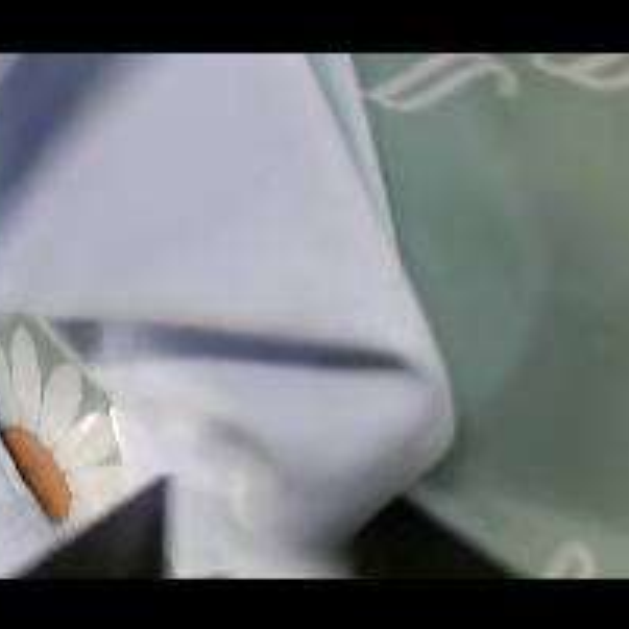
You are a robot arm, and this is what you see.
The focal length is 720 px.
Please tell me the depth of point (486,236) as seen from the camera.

Approx. 0.144 m.

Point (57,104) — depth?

Approx. 0.190 m.

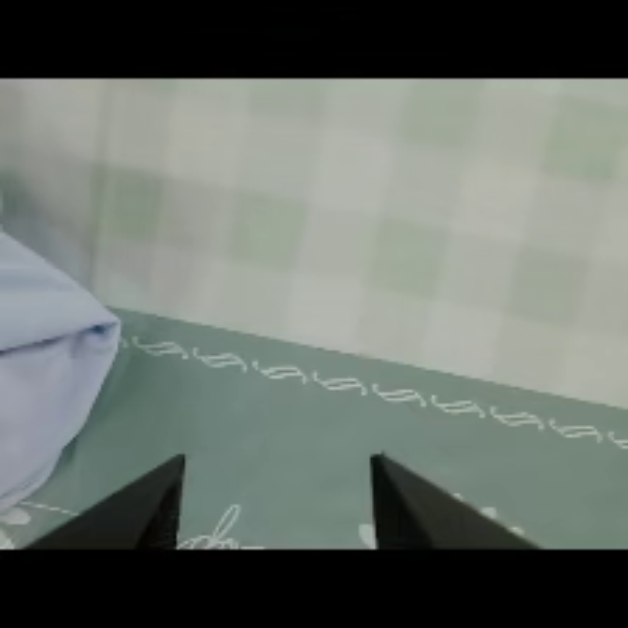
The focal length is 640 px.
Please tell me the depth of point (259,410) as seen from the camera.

Approx. 0.391 m.

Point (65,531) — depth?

Approx. 0.139 m.

